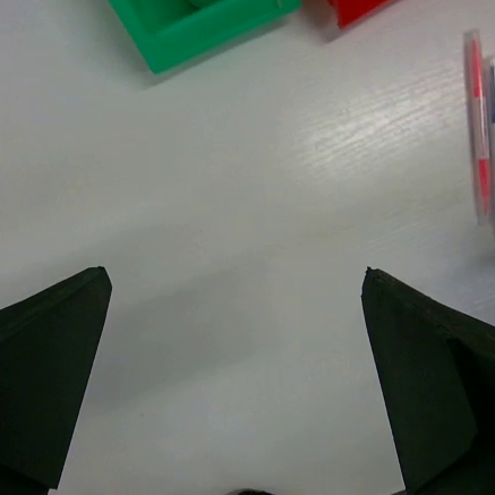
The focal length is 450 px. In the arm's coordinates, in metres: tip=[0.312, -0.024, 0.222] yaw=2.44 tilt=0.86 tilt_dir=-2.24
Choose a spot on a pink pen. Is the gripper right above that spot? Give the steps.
Pink pen: pixel (471, 41)
Where the gripper would land: (252, 243)
Offset right in the picture ≈ 0.175 m
Offset up in the picture ≈ 0.158 m
Picture right, in the arm's axes = (cos(yaw), sin(yaw)) = (cos(2.44), sin(2.44)) = (-0.764, 0.645)
Picture up, in the arm's axes = (-sin(yaw), cos(yaw)) = (-0.645, -0.764)
Move = offset right × picture right + offset up × picture up = 0.175 × (-0.764, 0.645) + 0.158 × (-0.645, -0.764) = (-0.236, -0.008) m
Goal = tip + move = (0.312, -0.024) + (-0.236, -0.008) = (0.076, -0.032) m
Length of the move = √((-0.236)² + (-0.008)²) = 0.236 m
Lined up (within 0.02 m)? 0.236 ≥ 0.02, so no
